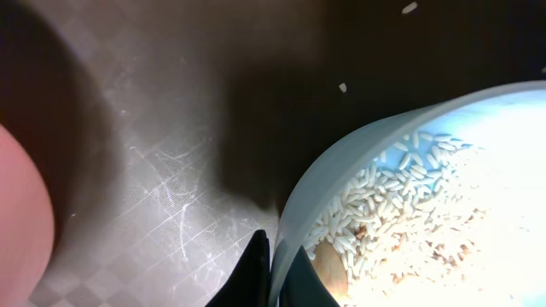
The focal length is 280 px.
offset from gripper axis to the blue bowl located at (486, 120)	right: 6.9 cm / up: 4.4 cm
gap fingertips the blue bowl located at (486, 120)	8.3 cm
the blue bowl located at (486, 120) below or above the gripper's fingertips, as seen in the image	above
